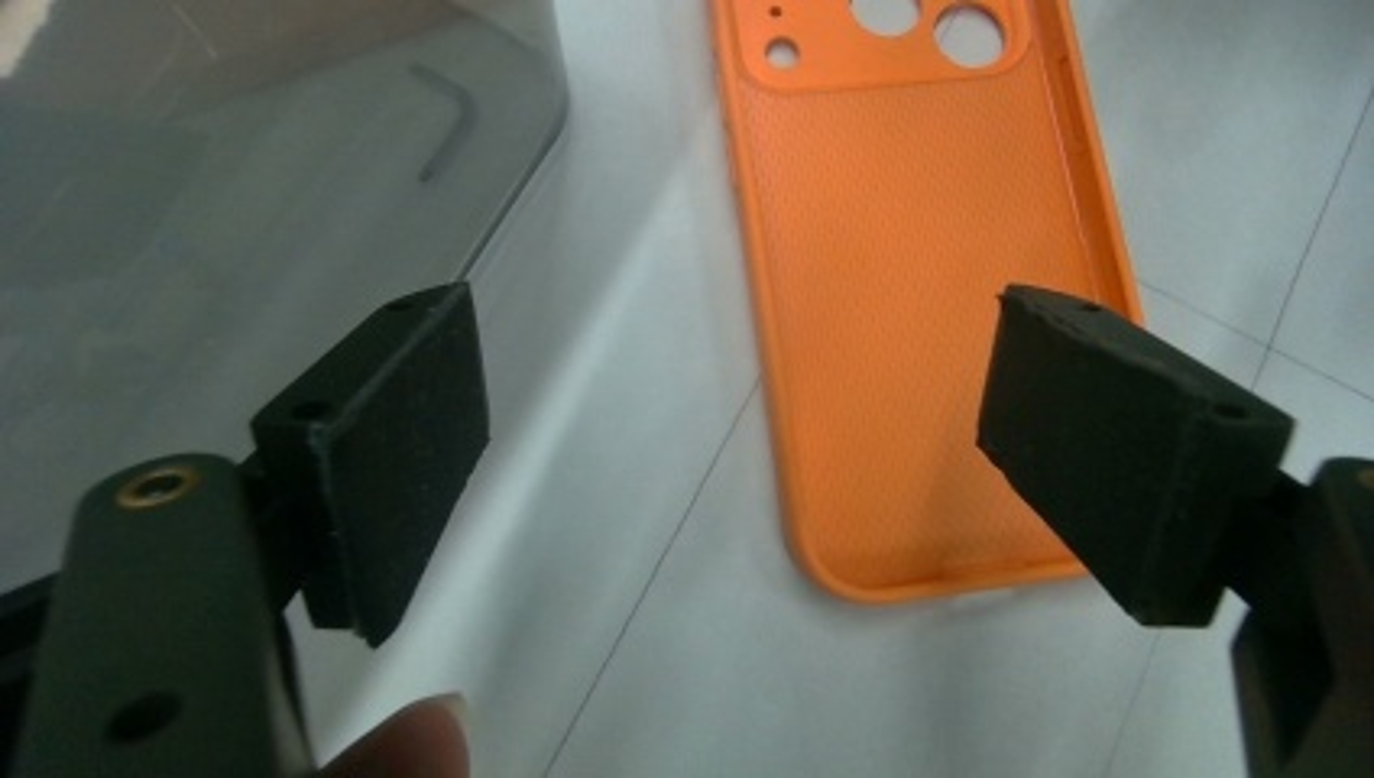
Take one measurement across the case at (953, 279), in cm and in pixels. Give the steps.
True size: about 7.7 cm
Edges: (755, 310), (1127, 253)
Apparent size = sqrt((1127 - 755)^2 + (310 - 253)^2) = 376 px
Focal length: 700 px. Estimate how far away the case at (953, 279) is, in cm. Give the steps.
Distance from the camera = focal length * true size / apparent size = 700 * 7.7 / 376 = 14.3 cm
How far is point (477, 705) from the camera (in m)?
0.129
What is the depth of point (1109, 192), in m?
0.145
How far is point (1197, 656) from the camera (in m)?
0.136
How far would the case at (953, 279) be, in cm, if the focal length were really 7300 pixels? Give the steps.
Distance from the camera = focal length * true size / apparent size = 7300 * 7.7 / 376 = 149.5 cm
